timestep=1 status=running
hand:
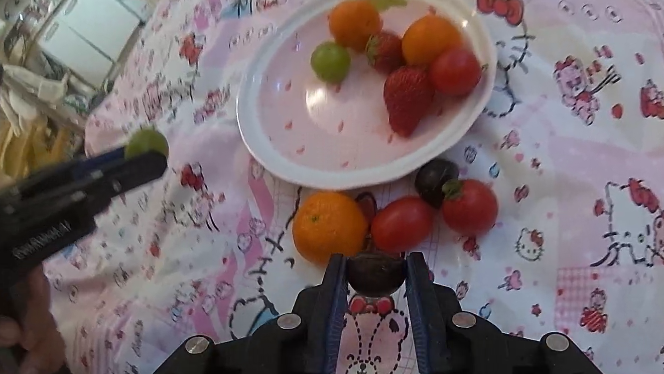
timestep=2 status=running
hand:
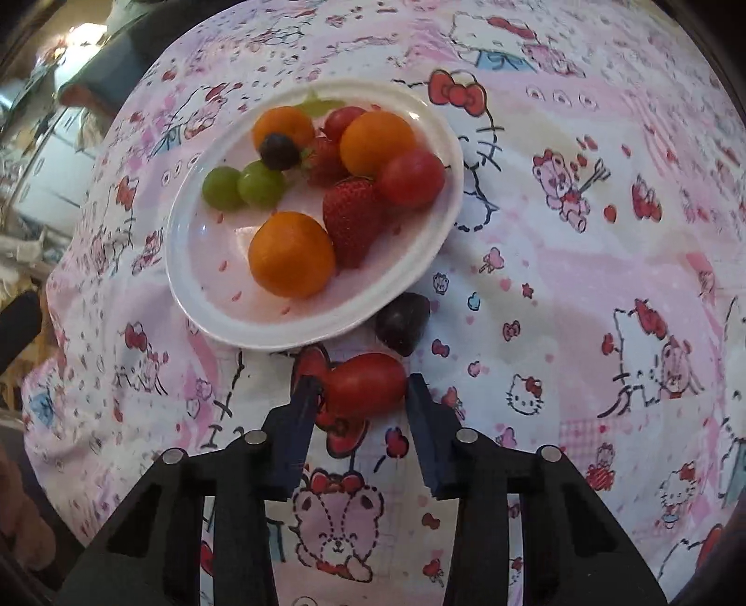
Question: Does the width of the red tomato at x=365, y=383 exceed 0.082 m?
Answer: no

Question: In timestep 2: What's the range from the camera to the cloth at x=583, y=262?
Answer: 0.109 m

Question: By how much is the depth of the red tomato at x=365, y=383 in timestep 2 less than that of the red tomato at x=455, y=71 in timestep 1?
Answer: 0.059 m

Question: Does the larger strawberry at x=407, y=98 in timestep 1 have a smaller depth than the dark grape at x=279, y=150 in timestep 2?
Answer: no

